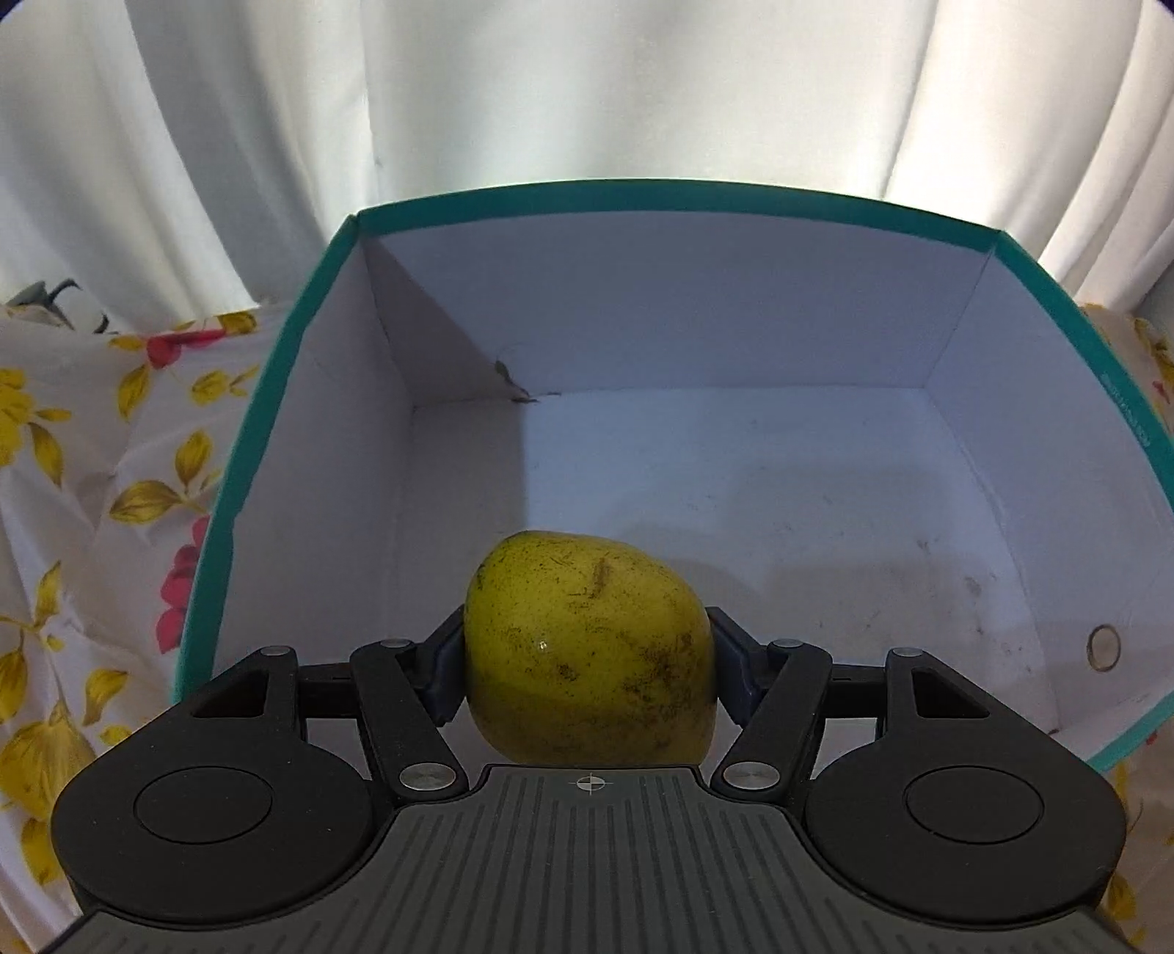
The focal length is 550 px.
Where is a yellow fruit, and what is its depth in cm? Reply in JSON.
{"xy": [588, 643], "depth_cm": 9.9}
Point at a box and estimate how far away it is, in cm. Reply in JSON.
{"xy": [850, 412], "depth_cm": 25.4}
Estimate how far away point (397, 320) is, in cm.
21.0
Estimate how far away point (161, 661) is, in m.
0.18
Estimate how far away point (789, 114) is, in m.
0.24
